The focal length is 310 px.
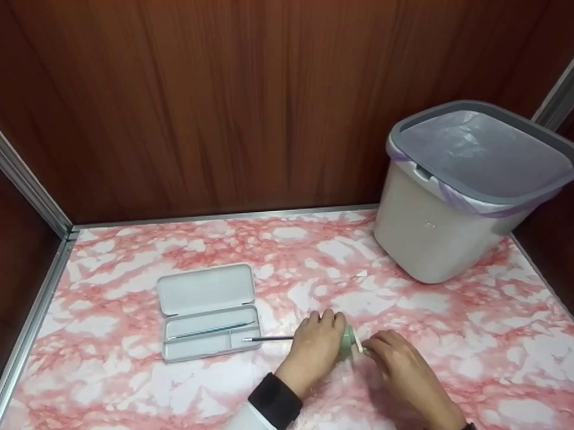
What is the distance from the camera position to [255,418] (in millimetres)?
434

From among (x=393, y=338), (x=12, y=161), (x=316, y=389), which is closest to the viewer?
(x=393, y=338)

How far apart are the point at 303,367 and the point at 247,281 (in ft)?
0.758

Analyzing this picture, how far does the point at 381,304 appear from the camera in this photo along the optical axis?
0.697 metres

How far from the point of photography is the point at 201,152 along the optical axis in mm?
728

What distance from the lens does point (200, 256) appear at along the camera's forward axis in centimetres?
76.3

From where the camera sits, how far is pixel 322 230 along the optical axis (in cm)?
82.6

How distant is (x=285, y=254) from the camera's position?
2.544 ft

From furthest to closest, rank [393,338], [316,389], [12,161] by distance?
1. [12,161]
2. [316,389]
3. [393,338]

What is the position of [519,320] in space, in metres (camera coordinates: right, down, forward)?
(0.463, 0.213, 0.688)

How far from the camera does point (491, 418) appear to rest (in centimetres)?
57.1

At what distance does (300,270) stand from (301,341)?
0.771 feet

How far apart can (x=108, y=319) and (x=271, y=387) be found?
0.411m

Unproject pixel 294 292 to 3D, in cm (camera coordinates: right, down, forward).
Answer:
(1.5, 17.3, 70.9)

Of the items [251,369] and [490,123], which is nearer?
[251,369]

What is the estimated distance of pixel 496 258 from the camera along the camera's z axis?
2.590 feet

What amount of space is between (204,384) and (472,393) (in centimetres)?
48.1

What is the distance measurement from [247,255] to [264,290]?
0.104 m

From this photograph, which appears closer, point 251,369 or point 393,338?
point 393,338

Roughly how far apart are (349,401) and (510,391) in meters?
0.284

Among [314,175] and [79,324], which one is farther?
[314,175]

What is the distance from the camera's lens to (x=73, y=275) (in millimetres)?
715

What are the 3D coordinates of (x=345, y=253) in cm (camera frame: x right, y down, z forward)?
(13.9, 9.3, 78.5)
